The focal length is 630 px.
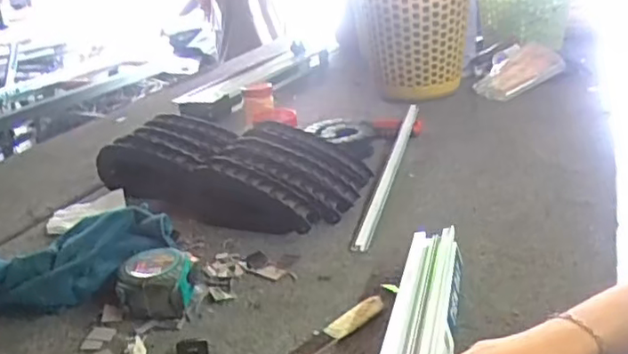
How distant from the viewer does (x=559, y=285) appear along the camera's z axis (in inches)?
21.86

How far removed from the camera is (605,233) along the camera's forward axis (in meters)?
0.62

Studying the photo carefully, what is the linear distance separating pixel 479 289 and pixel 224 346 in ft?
0.74

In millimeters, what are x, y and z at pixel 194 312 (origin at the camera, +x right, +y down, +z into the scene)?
(-102, 116, 539)

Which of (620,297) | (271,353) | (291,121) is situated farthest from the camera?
(291,121)

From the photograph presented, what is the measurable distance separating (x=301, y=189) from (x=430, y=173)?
7.77 inches

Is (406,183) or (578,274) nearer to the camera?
(578,274)

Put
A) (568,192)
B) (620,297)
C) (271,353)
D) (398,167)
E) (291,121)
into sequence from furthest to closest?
(291,121)
(398,167)
(568,192)
(271,353)
(620,297)

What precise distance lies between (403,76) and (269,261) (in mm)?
630

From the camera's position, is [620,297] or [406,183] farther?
[406,183]

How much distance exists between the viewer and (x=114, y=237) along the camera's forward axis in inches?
22.58

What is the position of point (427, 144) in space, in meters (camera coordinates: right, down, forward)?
(0.158, -0.045, 0.880)

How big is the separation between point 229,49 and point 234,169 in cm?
73.4

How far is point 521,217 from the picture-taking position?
661 mm

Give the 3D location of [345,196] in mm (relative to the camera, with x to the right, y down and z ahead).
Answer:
(35, 21, 693)

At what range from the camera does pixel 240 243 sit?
636 millimetres

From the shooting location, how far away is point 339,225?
2.156 feet

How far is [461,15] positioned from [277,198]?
1.861 feet

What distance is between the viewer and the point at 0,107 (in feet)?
5.98

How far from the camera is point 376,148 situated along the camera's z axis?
0.87 meters

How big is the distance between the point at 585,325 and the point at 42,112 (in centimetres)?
189.3

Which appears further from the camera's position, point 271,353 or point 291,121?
point 291,121

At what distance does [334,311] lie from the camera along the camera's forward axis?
0.53m
